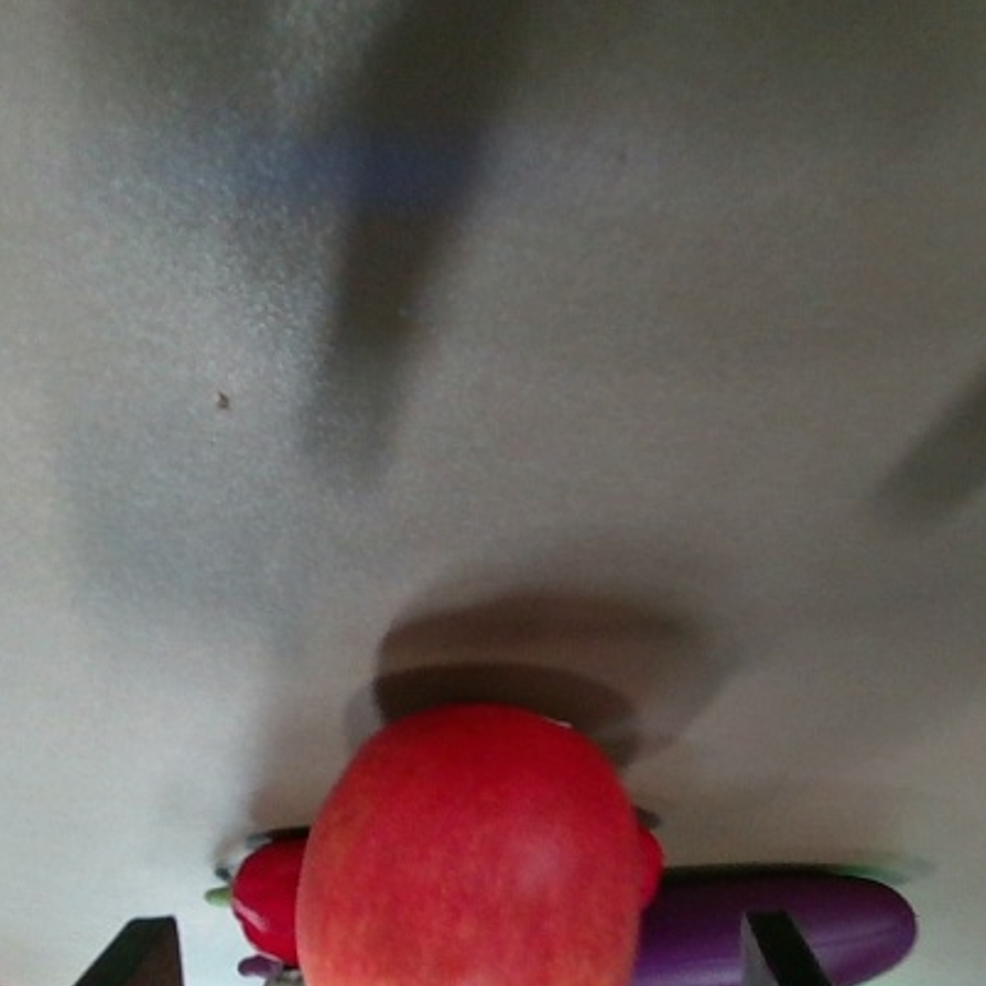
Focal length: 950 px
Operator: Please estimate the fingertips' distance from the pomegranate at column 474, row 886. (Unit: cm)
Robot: 1.2 cm
